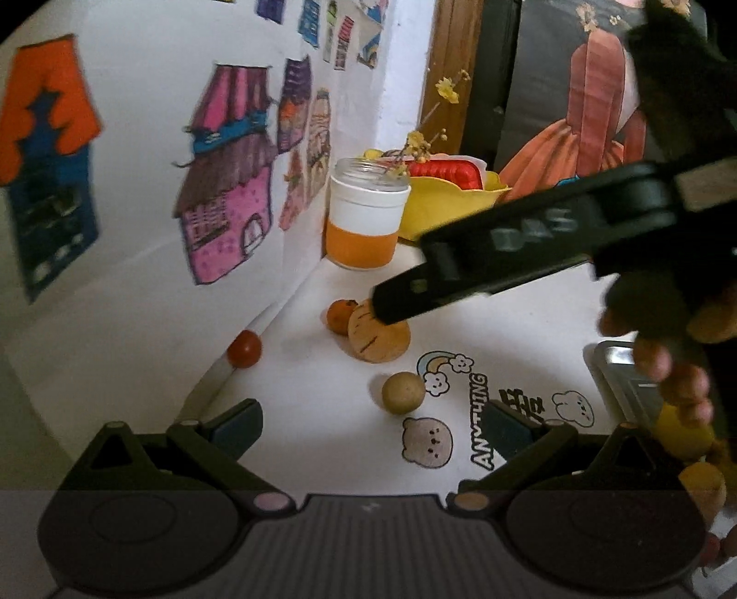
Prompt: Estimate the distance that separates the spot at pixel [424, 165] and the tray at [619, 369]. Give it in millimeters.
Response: I'd say 337 mm.

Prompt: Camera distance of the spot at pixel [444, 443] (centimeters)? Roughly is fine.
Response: About 20 cm from the camera.

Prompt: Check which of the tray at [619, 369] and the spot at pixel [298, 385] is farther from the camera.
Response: The tray at [619, 369] is further away.

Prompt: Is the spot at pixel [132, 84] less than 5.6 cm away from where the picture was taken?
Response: No

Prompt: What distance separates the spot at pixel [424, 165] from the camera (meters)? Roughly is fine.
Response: The depth is 0.41 m.

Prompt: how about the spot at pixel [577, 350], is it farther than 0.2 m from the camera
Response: Yes

